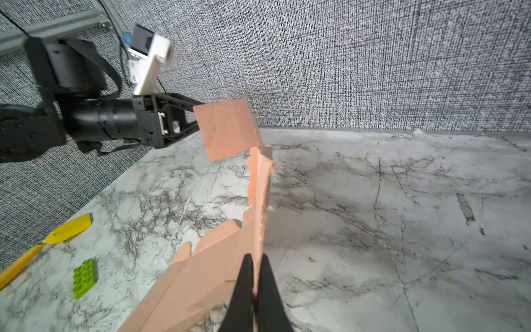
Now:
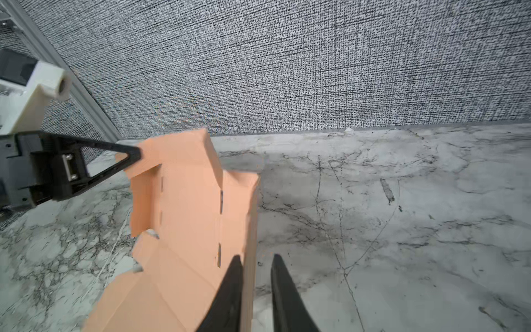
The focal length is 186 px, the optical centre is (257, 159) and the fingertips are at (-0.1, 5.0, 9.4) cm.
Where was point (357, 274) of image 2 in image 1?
[419, 292]
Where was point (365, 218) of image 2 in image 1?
[433, 234]
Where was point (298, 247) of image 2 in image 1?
[352, 251]
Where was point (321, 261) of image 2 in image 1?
[377, 270]
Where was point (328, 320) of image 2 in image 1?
[382, 329]
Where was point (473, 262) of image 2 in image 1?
out of view
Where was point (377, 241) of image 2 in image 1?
[447, 262]
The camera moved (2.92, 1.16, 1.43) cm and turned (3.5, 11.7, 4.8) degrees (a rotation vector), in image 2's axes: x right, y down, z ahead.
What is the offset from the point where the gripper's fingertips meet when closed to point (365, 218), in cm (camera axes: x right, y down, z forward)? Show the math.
Same point in image 1: (433, 234)
Lens distortion: small
Without the rotation = (433, 234) rotated by (-3.5, -11.7, -4.8) degrees = (380, 223)
Parallax in x = 380 - 365 = 15 px
Pixels from centre = 380 - 257 = 123 px
Depth = (focal length * move right - pixels from centre * move ahead) / parallax = (186 * 2.92 - 123 * 1.43) / 15 = (543.12 - 175.89) / 15 = 367.23 / 15 = 24.5 cm
Right of the camera ≈ 14.2 cm
Down from the camera ≈ 7.2 cm
From the fingertips = (right, down, depth) - fingertips = (14.2, 7.2, 24.5) - (-0.1, 5.0, 9.4) = (14.3, 2.2, 15.1) cm
Would the fingertips close on that exact spot? no
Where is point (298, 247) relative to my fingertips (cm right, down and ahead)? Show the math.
Same point in image 1: (352, 251)
Lens distortion: small
Without the rotation = (352, 251) rotated by (-3.5, -11.7, -4.8) degrees = (317, 251)
Parallax in x = 317 - 298 = 19 px
Pixels from centre = 317 - 257 = 60 px
Depth = (focal length * move right - pixels from centre * move ahead) / parallax = (186 * 2.92 - 60 * 1.43) / 19 = (543.12 - 85.8) / 19 = 457.32 / 19 = 24.1 cm
Right of the camera ≈ 5.3 cm
Down from the camera ≈ 10.7 cm
From the fingertips = (right, down, depth) - fingertips = (5.3, 10.7, 24.1) - (-0.1, 5.0, 9.4) = (5.4, 5.7, 14.7) cm
Would the fingertips close on that exact spot? no
